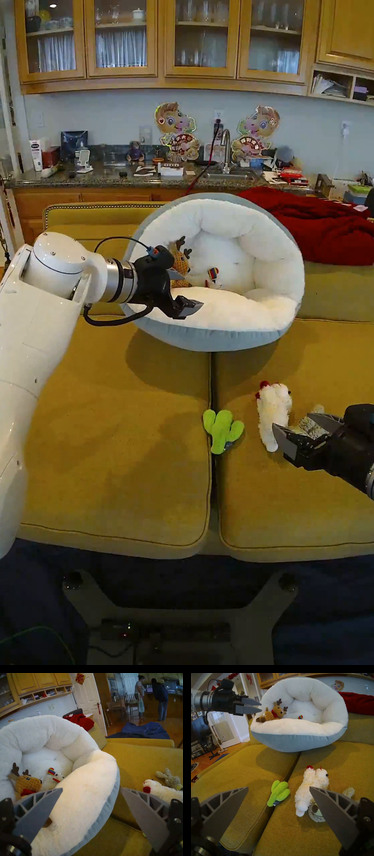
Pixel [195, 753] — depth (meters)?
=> about 3.263 m
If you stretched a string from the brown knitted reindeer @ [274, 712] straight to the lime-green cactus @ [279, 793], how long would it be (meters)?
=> about 0.424 m
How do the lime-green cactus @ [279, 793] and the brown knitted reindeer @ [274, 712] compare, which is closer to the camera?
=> the lime-green cactus
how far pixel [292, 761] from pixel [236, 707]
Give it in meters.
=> about 0.369 m
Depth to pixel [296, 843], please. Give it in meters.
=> about 0.194 m
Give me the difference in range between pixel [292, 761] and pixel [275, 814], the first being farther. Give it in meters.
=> about 0.233 m
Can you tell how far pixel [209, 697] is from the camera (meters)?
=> about 0.218 m
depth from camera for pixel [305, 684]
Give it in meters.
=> about 0.394 m
